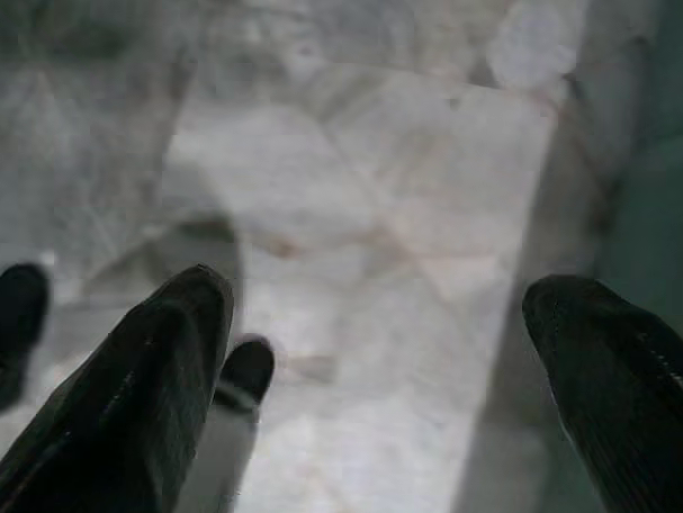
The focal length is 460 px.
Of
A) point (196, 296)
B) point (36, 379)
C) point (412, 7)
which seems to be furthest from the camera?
point (412, 7)

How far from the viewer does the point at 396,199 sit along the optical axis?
715mm

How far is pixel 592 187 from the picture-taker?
2.712ft

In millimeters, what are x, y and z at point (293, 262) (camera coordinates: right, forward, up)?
(-71, 680, -10)

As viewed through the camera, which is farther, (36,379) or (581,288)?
(36,379)

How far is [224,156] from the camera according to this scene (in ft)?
2.231

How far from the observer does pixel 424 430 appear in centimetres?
69.7

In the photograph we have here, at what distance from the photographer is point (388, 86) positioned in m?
0.729

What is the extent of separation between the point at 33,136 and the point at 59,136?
33mm

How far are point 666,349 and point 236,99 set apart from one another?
2.307 feet

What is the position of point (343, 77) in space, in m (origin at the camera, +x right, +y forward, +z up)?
(0.004, 0.718, 0.281)

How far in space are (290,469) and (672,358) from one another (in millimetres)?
674

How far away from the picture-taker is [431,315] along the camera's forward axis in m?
0.711

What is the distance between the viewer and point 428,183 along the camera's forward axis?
0.728 m

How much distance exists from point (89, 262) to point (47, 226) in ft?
0.244

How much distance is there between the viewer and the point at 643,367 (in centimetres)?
6.4

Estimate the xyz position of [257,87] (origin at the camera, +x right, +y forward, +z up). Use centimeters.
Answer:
(-12.8, 69.6, 25.7)

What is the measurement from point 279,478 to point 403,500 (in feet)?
0.622

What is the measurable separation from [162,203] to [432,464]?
56.0 centimetres

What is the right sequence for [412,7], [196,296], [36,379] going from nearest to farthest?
[196,296] < [36,379] < [412,7]

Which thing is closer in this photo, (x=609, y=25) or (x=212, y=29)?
(x=212, y=29)

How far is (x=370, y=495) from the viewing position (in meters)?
0.676
